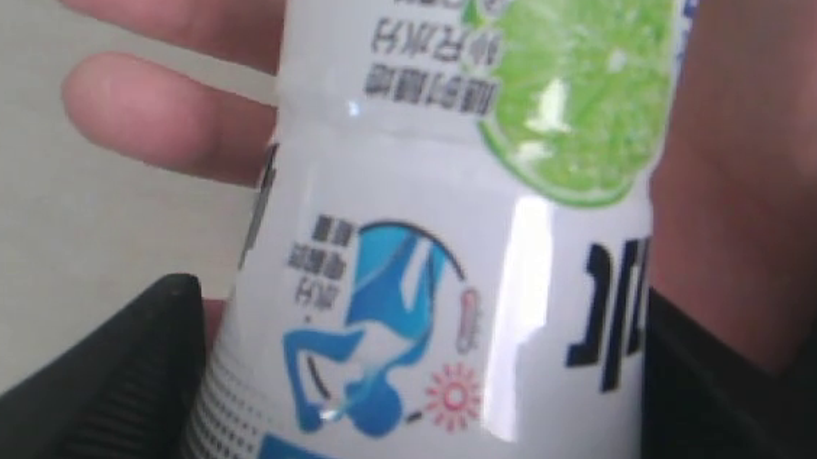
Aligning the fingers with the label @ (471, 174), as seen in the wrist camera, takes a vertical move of 4.1 cm up.
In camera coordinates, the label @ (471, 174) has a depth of 7.6 cm.
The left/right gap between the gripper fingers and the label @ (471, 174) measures 0.8 cm to the right.
